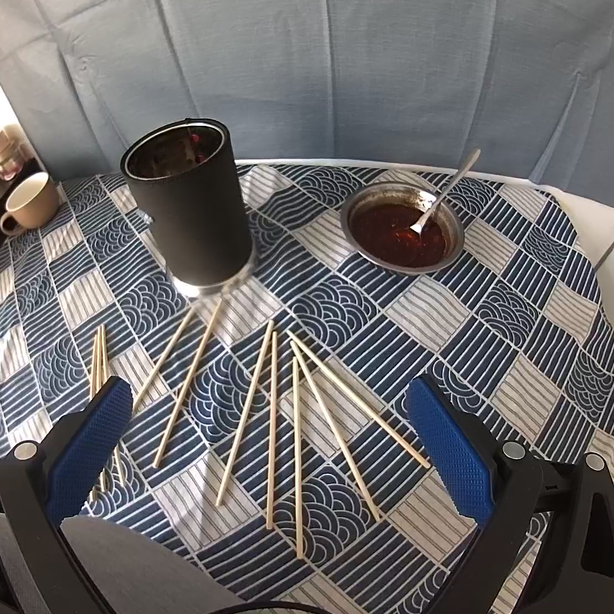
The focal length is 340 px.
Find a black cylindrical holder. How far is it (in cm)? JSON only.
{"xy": [181, 175], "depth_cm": 26.1}
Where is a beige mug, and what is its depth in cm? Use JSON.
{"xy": [33, 200], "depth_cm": 46.3}
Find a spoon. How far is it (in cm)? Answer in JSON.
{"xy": [418, 225], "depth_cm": 37.6}
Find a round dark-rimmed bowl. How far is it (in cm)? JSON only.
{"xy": [399, 193], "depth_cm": 40.1}
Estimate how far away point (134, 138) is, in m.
0.504
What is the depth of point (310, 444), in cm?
27.5
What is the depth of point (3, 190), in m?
0.507
